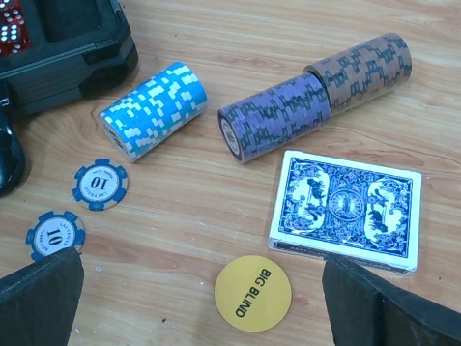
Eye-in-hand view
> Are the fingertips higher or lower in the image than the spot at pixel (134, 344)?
Higher
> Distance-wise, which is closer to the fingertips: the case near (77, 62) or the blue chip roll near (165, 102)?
The blue chip roll
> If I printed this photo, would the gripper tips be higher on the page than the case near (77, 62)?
No
